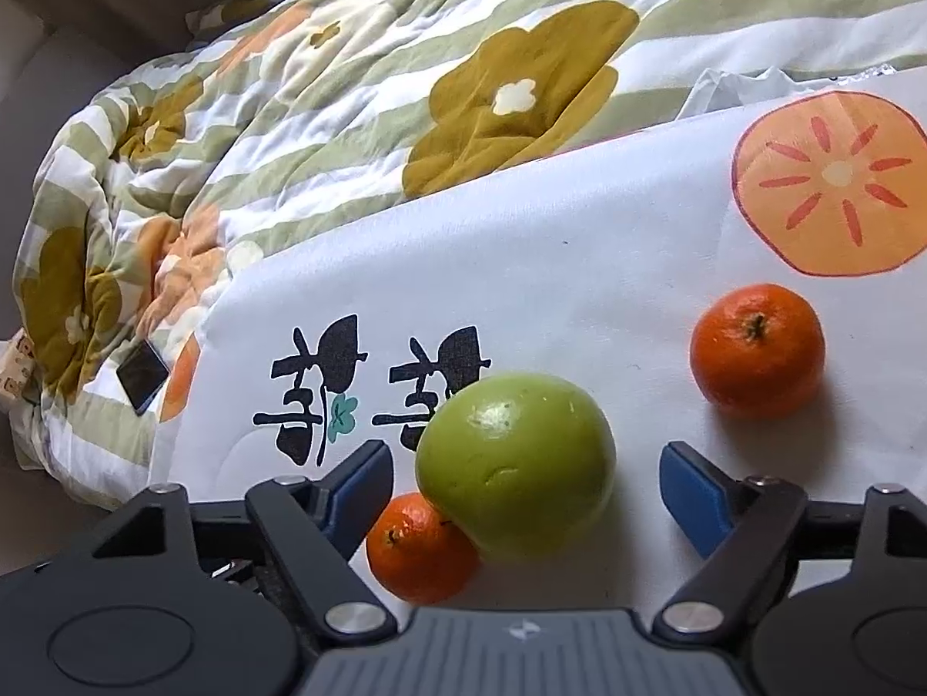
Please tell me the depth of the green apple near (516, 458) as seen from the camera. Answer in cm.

Roughly 13.7 cm from the viewpoint.

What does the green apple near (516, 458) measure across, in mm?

Somewhere near 49 mm.

